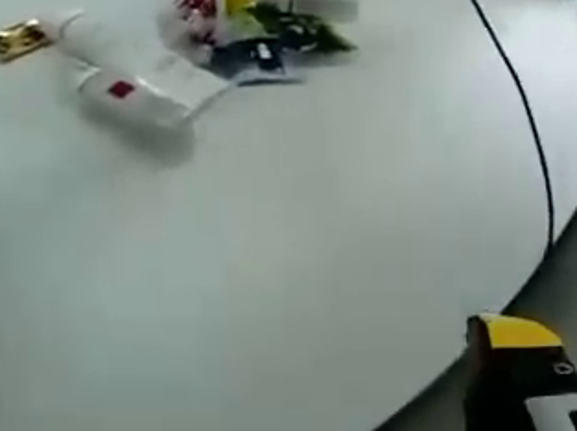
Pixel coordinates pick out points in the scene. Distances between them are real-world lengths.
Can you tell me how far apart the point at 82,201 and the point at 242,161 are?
108 millimetres

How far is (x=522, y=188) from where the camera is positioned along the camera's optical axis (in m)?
0.29

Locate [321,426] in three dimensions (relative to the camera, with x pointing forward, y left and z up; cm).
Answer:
(17.4, -2.0, -10.5)

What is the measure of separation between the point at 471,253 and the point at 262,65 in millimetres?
223

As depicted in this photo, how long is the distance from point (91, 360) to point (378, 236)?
0.587 ft

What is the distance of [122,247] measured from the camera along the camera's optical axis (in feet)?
0.68

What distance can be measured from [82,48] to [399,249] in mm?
294

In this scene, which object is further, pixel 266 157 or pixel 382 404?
pixel 266 157

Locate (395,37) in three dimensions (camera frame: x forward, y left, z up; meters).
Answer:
(0.390, -0.125, 0.190)

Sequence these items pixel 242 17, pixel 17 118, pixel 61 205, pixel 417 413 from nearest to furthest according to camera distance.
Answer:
pixel 417 413 < pixel 61 205 < pixel 17 118 < pixel 242 17

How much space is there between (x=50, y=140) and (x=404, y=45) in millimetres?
360

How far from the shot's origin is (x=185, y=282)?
204 millimetres

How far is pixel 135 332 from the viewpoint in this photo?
0.18m

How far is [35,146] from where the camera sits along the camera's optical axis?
0.761 feet

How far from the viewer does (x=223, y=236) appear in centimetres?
22.3

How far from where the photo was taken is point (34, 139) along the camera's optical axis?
235 mm

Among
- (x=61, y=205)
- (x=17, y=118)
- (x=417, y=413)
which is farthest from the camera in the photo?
(x=17, y=118)

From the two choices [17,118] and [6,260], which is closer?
[6,260]

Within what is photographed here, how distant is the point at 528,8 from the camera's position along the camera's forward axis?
0.59 meters

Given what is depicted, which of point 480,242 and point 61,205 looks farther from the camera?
point 480,242

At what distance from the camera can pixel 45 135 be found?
0.24m

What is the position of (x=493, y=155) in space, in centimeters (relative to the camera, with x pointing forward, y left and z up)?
(30.6, -18.0, 4.4)
